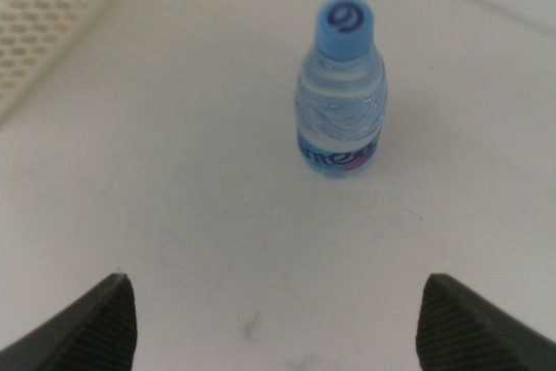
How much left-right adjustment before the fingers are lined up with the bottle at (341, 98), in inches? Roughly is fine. Looks like 2 in right.
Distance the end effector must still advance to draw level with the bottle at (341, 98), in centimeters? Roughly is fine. 19 cm from the fingertips.
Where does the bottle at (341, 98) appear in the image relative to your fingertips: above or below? The bottle at (341, 98) appears above the fingertips in the image.
